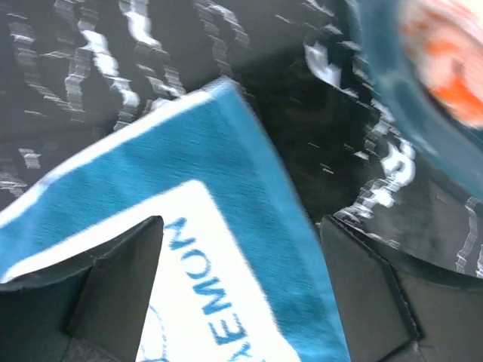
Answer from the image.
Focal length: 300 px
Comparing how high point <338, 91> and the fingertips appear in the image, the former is higher.
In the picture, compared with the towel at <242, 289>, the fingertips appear higher.
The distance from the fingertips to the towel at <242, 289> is 0.094 m.
